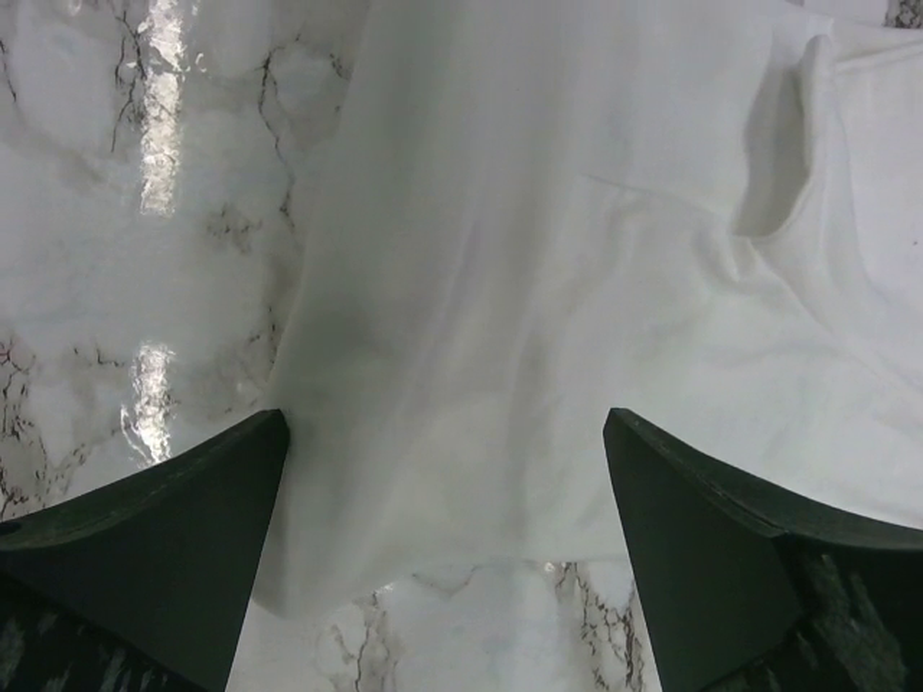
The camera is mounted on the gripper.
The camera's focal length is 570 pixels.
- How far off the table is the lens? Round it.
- It's 19 cm up.
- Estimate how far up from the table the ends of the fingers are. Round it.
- The tips are 5 cm up.
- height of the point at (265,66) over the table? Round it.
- It's 0 cm up.
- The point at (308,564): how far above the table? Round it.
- Its height is 2 cm.
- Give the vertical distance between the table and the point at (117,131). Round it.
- It's 0 cm up.
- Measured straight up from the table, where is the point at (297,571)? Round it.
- It's 2 cm up.
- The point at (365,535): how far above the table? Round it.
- It's 2 cm up.
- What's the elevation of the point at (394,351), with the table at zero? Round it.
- Its height is 2 cm.
